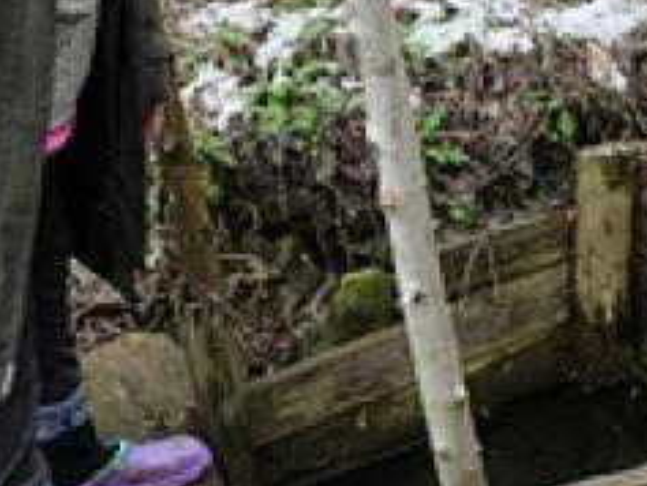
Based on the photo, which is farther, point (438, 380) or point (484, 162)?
point (484, 162)

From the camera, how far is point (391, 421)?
4150 mm

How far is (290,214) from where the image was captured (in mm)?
4349

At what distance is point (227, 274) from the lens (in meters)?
4.26

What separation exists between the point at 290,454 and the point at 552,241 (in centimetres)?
86

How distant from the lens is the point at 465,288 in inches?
164

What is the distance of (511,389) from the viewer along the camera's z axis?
442 cm

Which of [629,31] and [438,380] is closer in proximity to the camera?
[438,380]

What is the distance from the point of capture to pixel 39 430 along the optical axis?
3.18 meters

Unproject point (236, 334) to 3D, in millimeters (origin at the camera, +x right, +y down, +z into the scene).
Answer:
(-195, 204, 3771)

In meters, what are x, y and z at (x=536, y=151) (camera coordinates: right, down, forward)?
(0.54, -0.23, 4.38)

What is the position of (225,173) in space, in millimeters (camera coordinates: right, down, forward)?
(-254, -180, 4353)

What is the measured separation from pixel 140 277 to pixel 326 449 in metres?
0.61

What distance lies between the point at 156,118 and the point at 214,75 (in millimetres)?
1612

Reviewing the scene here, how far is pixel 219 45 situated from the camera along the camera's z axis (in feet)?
15.4

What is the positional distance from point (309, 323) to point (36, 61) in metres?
1.82

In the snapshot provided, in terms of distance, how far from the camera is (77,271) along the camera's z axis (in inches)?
166

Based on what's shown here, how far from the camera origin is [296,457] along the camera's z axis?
3985mm

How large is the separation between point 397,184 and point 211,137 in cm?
210

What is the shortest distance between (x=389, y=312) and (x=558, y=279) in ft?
1.53
